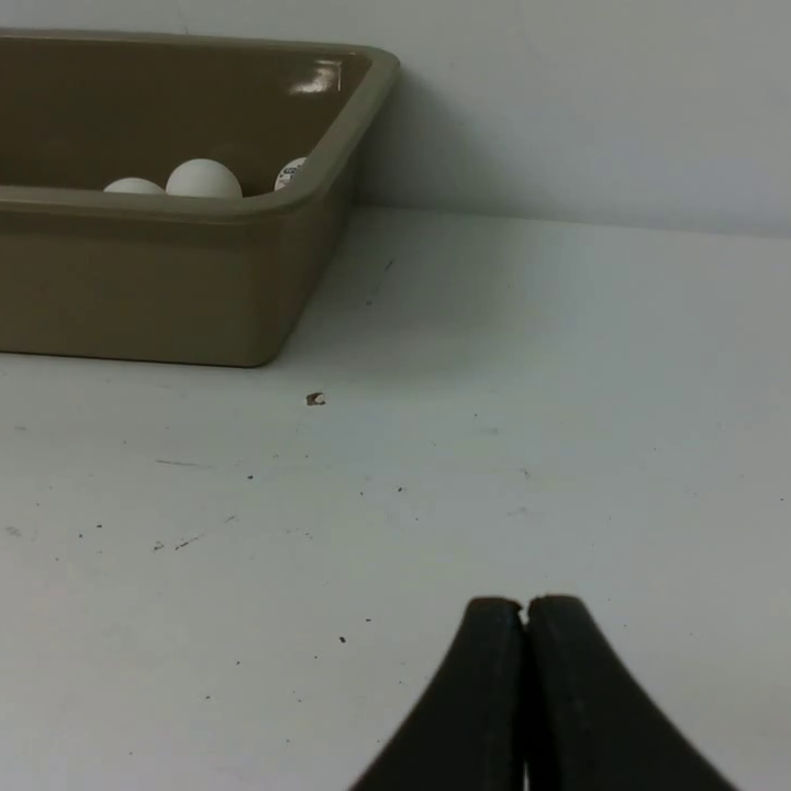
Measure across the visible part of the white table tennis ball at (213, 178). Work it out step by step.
Actual size ≈ 3.5 cm
Edges: (169, 175), (238, 180)
Size in the image = √((238 − 169)² + (180 − 175)²) = 69 px
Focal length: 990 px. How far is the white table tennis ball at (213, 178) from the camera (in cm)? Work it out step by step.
Depth = focal length × actual size / size in the image = 990 × 3.5 / 69 = 50.2 cm
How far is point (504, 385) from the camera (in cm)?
44.6
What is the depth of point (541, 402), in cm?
43.4
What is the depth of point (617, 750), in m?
0.081
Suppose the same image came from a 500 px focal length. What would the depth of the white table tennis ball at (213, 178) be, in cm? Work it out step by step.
Depth = focal length × actual size / size in the image = 500 × 3.5 / 69 = 25.4 cm
